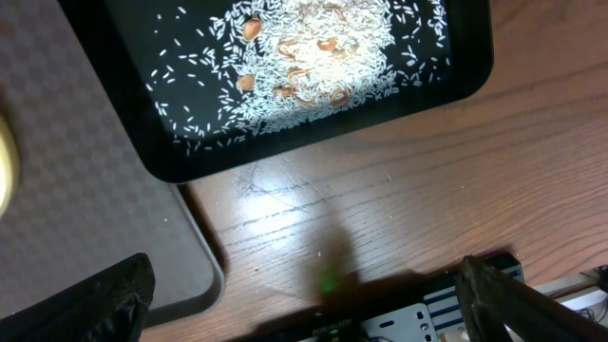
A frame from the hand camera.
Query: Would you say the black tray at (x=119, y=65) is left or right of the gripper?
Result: left
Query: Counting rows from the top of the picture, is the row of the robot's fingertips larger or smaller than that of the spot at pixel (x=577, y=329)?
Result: smaller
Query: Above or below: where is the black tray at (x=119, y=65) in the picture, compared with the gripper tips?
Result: above
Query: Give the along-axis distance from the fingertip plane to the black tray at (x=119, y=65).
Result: about 0.176 meters
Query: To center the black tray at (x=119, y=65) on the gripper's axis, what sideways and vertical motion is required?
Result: 0.142 meters left, then 0.047 meters up
